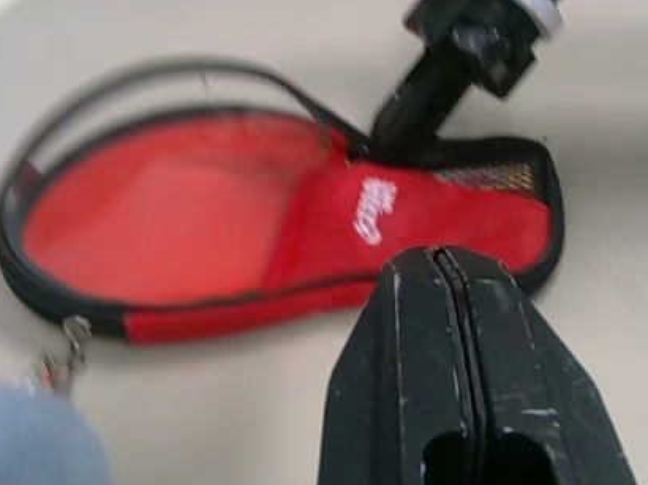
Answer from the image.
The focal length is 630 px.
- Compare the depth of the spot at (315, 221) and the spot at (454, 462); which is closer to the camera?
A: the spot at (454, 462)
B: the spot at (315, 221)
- A
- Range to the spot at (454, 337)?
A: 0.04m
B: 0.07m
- B
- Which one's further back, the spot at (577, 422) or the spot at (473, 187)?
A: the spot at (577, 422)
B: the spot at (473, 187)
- B
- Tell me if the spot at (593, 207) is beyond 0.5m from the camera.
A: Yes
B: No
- B
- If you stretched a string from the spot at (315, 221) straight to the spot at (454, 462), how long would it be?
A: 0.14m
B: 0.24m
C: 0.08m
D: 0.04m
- B
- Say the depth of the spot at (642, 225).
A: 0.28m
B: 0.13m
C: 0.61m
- A
